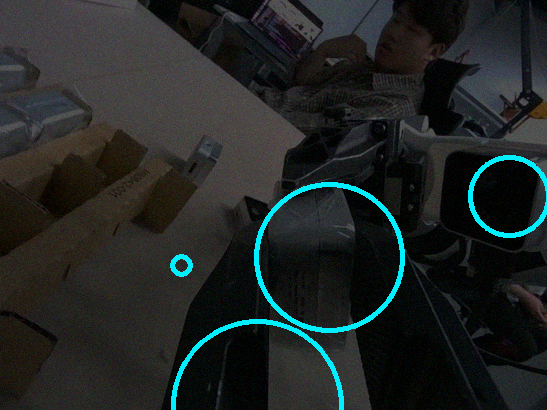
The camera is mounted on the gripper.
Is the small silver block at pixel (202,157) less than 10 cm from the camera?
No.
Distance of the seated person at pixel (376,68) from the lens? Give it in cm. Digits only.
95.6
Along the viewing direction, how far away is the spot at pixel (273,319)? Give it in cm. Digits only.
9.4
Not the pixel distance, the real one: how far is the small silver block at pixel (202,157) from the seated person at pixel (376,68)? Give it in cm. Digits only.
81.7
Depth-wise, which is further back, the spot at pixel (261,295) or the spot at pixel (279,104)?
spot at pixel (279,104)
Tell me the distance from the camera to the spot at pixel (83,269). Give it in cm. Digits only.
19.5
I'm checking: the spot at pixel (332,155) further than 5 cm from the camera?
Yes.
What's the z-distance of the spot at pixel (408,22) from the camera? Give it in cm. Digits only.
88.0
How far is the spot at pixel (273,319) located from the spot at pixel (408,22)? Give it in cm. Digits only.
100.5
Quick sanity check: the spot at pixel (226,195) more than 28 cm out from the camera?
Yes.
